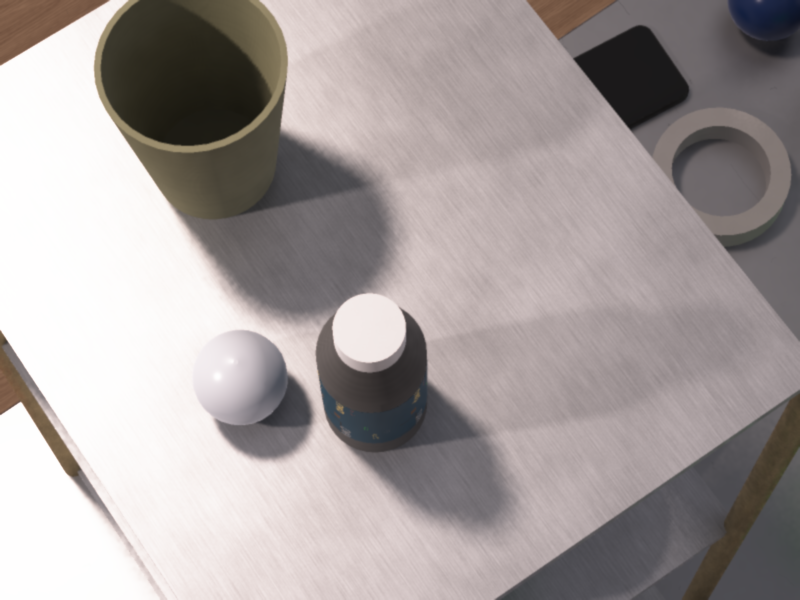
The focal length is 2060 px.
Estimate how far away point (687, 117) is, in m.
1.602
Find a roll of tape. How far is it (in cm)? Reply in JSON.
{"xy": [751, 140], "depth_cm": 160.1}
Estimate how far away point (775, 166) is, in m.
1.587
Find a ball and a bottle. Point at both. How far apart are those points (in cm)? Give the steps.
Ball: at (239, 377), depth ~ 90.4 cm
Bottle: at (373, 373), depth ~ 85.5 cm
Offset in the image plane ~ 5.9 cm
Depth offset = 90.4 - 85.5 = 4.9 cm
Straight-line distance = sqrt(offset in the image plane**2 + depth offset**2) = sqrt(5.9**2 + 4.9**2) = 7.7 cm
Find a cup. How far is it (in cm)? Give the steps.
Location: (197, 97)
Edge pixels: (105, 109), (282, 109)
Size in the image = 282 - 105 = 177 px
Actual size ~ 7.6 cm
Distance from the camera = focal length * actual size / size in the image = 2060 * 7.6 / 177 = 88.5 cm
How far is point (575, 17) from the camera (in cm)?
261.8
